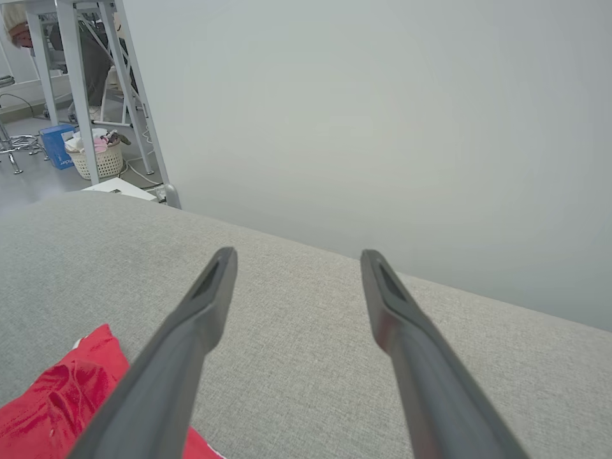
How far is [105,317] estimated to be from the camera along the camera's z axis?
1.024 feet

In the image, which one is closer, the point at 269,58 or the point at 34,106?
the point at 269,58

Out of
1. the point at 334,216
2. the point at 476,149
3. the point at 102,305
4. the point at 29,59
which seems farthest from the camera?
the point at 29,59

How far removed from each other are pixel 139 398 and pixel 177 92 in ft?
2.450

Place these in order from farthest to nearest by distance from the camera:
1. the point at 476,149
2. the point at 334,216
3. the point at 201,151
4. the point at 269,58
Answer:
the point at 201,151, the point at 334,216, the point at 269,58, the point at 476,149

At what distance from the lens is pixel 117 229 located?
0.455 meters

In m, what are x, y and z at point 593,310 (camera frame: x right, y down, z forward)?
(0.443, 0.125, 0.494)

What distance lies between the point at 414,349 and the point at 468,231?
50.6 centimetres

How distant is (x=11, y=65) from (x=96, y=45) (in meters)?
0.655

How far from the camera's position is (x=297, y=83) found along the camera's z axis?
53.0 centimetres

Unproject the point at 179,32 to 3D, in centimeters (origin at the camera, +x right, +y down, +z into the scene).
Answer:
(-24.7, -38.5, 58.9)

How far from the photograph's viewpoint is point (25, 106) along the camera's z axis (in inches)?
88.44

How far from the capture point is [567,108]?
0.389 metres

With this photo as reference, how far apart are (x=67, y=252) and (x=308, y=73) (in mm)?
450

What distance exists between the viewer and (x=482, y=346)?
12.09 inches

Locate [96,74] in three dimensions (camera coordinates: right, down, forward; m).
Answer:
(-1.603, -1.185, 2.261)

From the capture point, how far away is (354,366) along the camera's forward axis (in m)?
0.278

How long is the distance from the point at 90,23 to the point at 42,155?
41.46 inches

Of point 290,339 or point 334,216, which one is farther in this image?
point 334,216

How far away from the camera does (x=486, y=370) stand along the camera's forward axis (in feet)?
0.928

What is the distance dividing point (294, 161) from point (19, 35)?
2.262 m

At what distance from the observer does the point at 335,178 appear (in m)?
0.591
